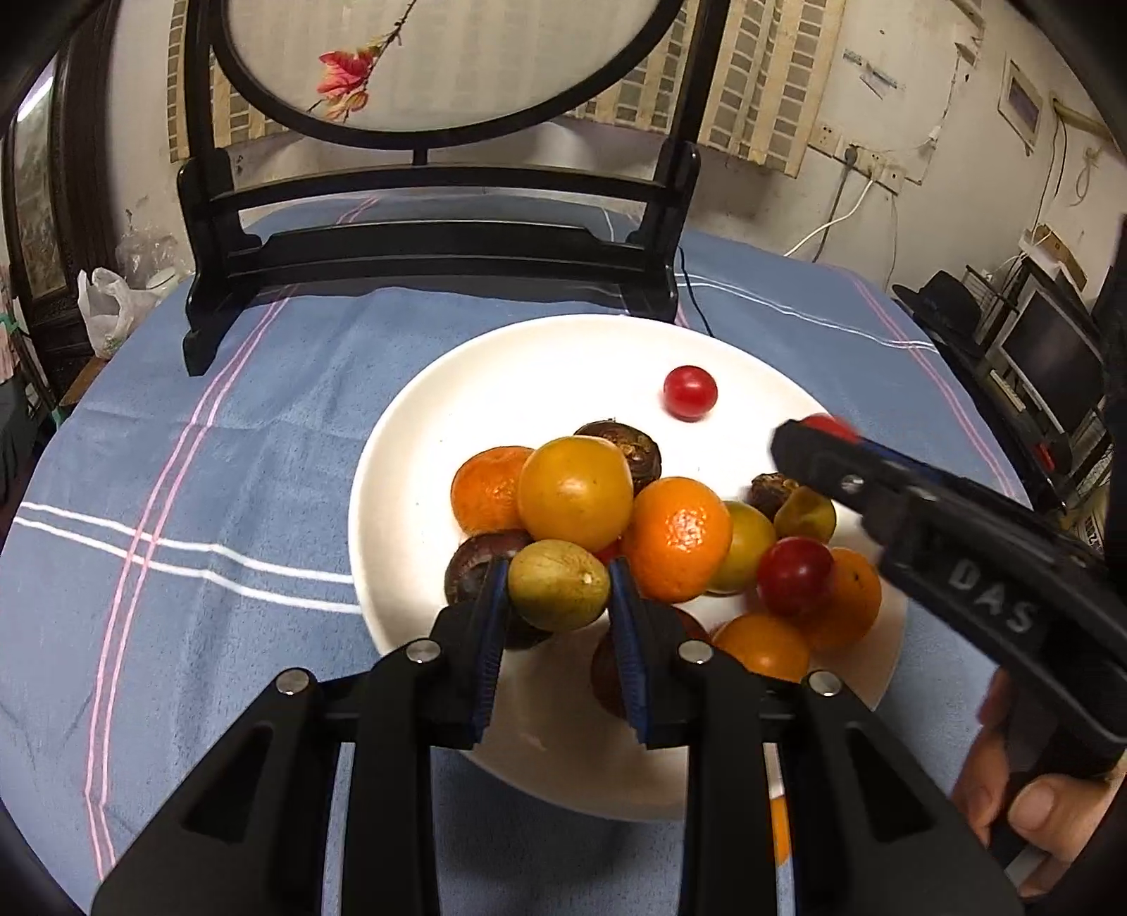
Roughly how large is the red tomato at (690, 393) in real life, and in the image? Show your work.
Actual span ≈ 3.0 cm
Edges: (690, 366), (690, 420)
Span in the image = 420 - 366 = 54 px
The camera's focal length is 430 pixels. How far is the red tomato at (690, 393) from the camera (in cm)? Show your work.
Depth = focal length × actual span / span in the image = 430 × 3.0 / 54 = 23.9 cm
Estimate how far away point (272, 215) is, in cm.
38.7
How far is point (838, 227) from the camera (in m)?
0.830
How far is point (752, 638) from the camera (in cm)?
12.5
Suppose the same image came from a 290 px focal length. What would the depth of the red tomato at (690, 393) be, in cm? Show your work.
Depth = focal length × actual span / span in the image = 290 × 3.0 / 54 = 16.1 cm
